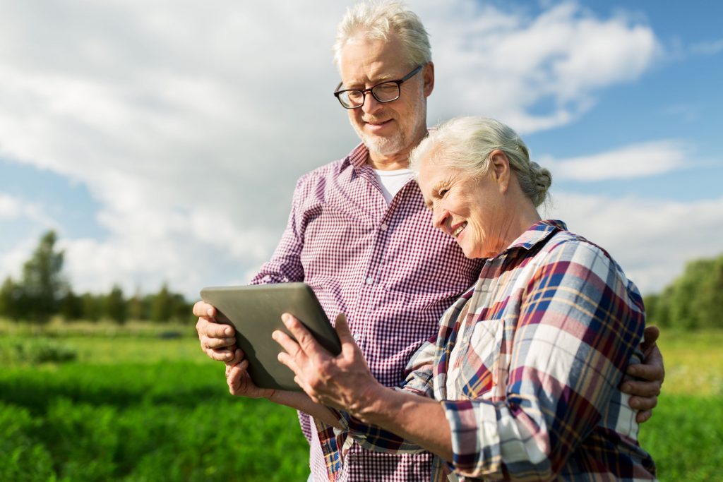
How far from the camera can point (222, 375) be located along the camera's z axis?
38.0 feet

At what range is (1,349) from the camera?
17719 millimetres

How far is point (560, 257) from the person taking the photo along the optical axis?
1.49m

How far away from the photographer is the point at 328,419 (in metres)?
2.07

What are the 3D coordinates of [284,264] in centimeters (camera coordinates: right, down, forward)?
(-31, 9, 256)

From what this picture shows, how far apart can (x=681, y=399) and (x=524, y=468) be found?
374 inches

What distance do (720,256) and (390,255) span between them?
46229 millimetres

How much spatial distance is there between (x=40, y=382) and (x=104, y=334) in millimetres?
40188

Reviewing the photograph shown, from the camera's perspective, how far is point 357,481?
209cm

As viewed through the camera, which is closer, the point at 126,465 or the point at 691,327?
the point at 126,465

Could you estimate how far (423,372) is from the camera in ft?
6.45

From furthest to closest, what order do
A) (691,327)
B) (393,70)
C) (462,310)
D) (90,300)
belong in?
1. (90,300)
2. (691,327)
3. (393,70)
4. (462,310)

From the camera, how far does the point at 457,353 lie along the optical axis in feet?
5.69

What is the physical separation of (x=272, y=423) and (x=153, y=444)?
1.24m

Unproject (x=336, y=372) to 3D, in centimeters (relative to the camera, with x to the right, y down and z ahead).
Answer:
(-6, 30, 145)

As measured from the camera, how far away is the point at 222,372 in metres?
12.0

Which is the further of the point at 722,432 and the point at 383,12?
the point at 722,432

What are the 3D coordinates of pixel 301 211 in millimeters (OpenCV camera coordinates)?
(-243, -121, 2576)

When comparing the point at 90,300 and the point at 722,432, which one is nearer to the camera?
the point at 722,432

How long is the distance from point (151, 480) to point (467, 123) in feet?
14.2

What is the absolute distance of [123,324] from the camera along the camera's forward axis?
5769cm

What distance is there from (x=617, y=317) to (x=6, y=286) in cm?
5307

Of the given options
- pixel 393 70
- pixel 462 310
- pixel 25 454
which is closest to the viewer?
pixel 462 310
